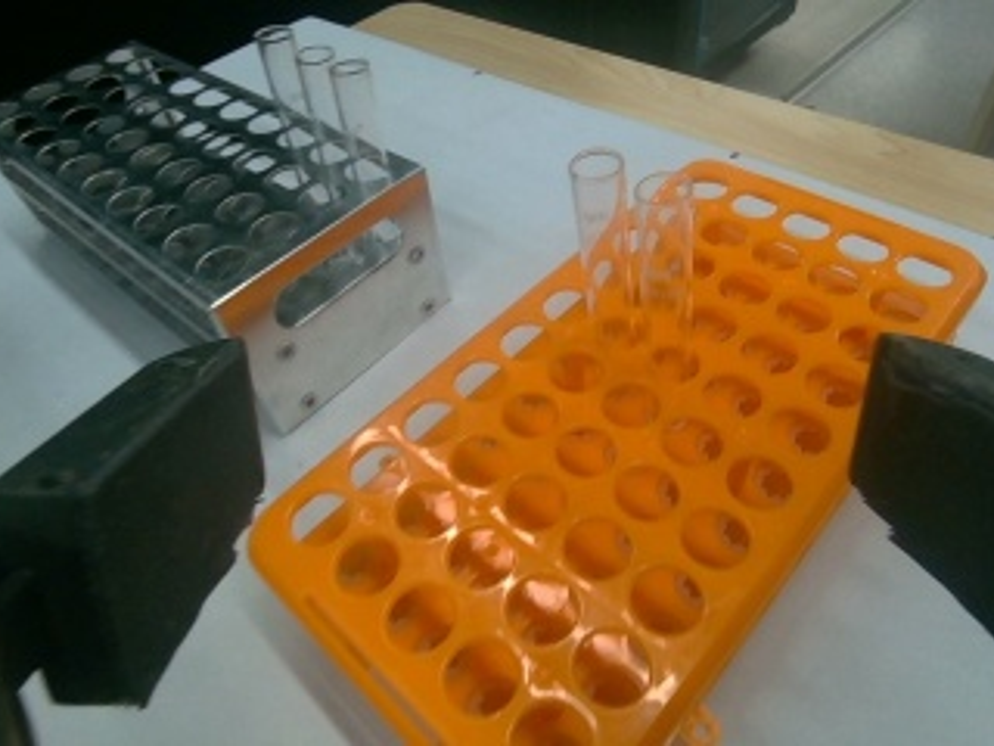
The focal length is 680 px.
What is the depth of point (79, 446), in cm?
6.5
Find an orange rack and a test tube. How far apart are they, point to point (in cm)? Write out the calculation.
Orange rack: pixel (529, 551), depth ~ 18.4 cm
Test tube: pixel (597, 178), depth ~ 18.3 cm
Gap across the image ~ 10.3 cm
Depth gap = 18.4 - 18.3 = 0.1 cm
Distance = sqrt(gap across the image**2 + depth gap**2) = sqrt(10.3**2 + 0.1**2) = 10.3 cm
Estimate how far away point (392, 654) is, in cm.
16.9
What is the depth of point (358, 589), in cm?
18.4
